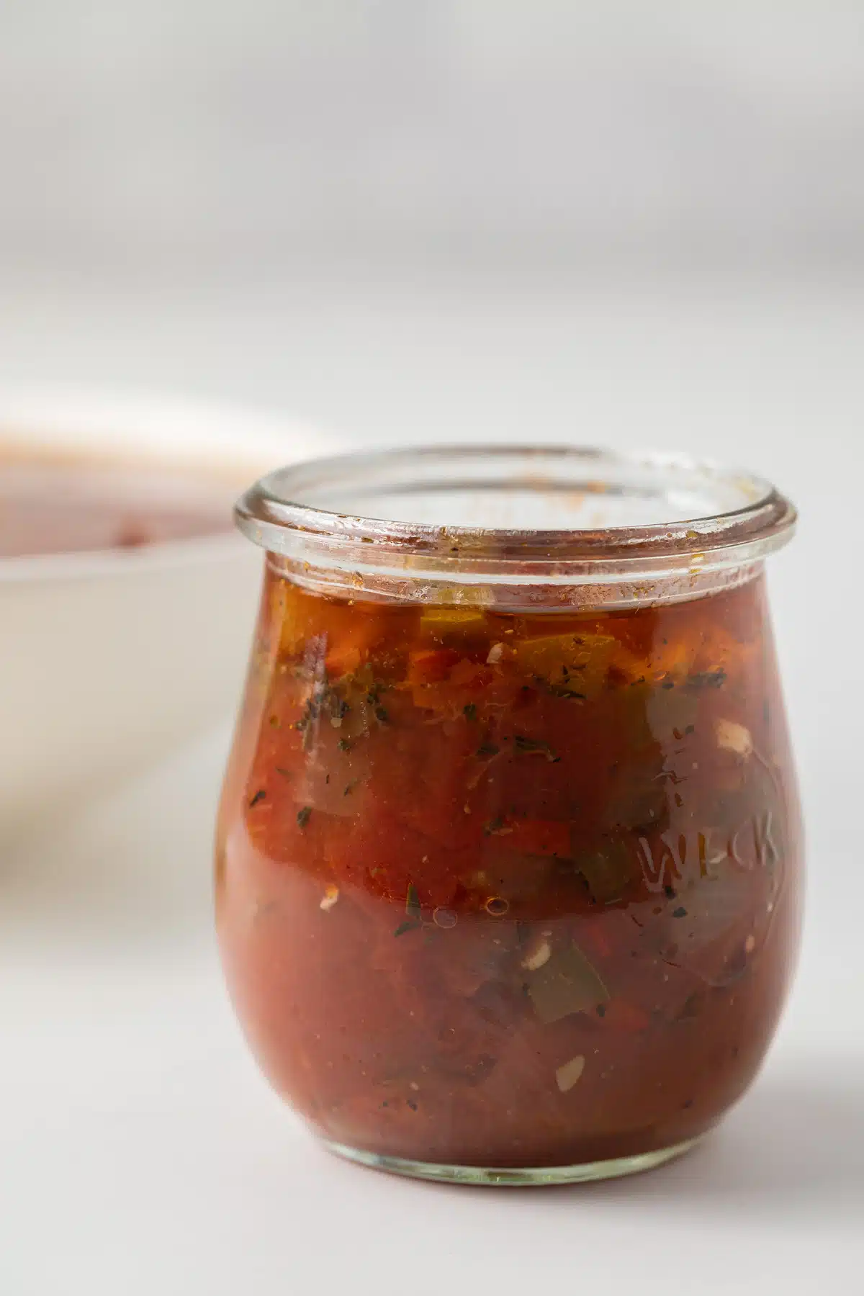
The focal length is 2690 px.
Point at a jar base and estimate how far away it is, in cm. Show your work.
Location: (513, 1174)
Edge pixels: (332, 1151), (697, 1140)
Span in pixels = sqrt((697 - 332)**2 + (1151 - 1140)**2) = 365 px
Physical span ~ 4.7 cm
Distance = focal length * physical span / span in pixels = 2690 * 4.7 / 365 = 34.6 cm
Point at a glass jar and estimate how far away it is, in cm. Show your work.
Location: (512, 805)
Edge pixels: (507, 1179), (517, 447)
Span in pixels = sqrt((517 - 507)**2 + (1179 - 447)**2) = 732 px
Physical span ~ 9.0 cm
Distance = focal length * physical span / span in pixels = 2690 * 9.0 / 732 = 33.1 cm
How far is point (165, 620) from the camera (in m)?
0.427
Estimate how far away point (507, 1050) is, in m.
0.327
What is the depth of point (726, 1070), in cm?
34.0
